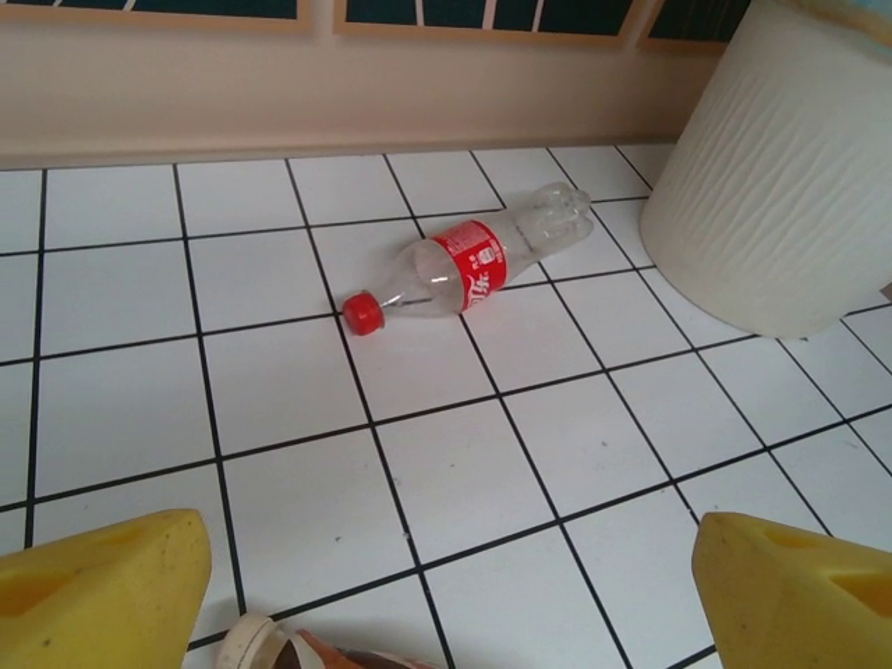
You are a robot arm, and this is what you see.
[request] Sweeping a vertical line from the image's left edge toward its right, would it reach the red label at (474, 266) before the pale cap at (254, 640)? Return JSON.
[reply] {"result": "no"}
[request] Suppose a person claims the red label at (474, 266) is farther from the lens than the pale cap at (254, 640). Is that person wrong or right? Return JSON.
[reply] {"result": "right"}
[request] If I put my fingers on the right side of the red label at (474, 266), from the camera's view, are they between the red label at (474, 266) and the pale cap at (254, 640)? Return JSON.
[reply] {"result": "no"}
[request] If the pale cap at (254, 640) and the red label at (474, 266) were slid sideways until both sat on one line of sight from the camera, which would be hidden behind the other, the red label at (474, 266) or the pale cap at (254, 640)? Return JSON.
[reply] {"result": "the red label"}
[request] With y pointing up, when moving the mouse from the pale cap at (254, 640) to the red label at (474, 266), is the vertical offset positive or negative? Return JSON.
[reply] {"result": "positive"}
